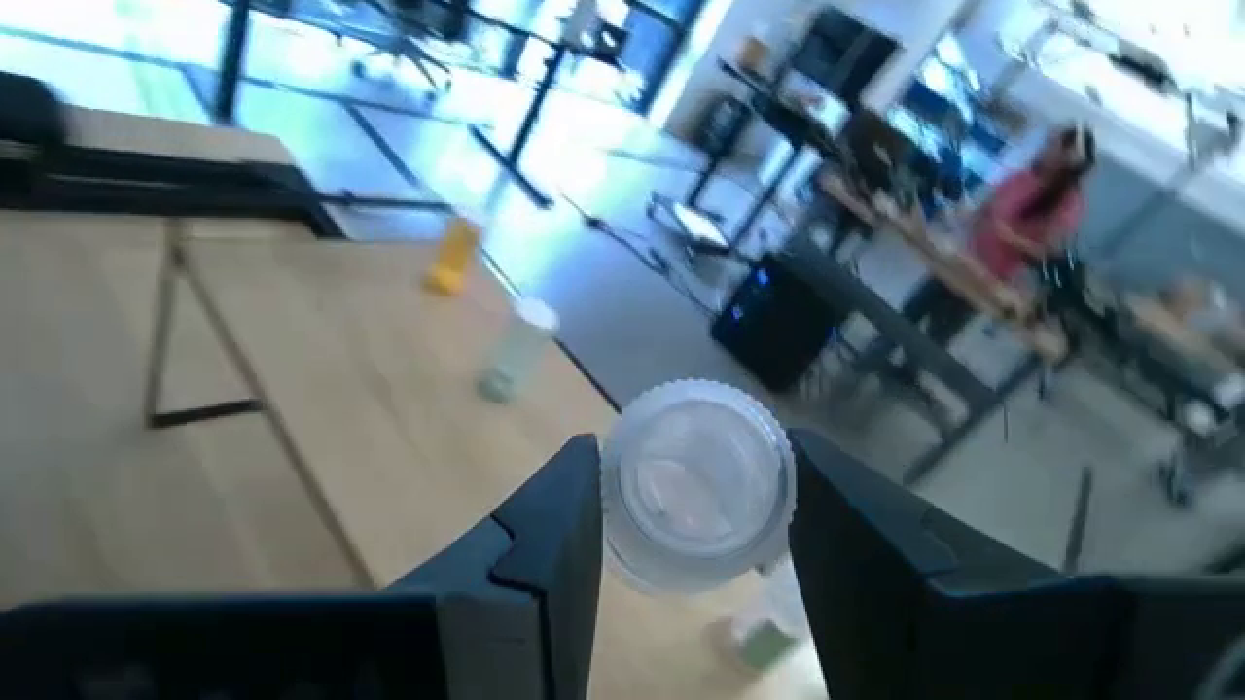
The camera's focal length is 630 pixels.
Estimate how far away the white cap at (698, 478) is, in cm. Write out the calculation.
True size ≈ 3.3 cm
Edge pixels: (698, 380), (698, 588)
Size in pixels = 588 − 380 = 208 px
Depth = focal length × true size / size in pixels = 630 × 3.3 / 208 = 10.0 cm
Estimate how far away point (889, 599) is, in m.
0.066
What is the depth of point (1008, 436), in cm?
366.7
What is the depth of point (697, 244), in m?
3.702
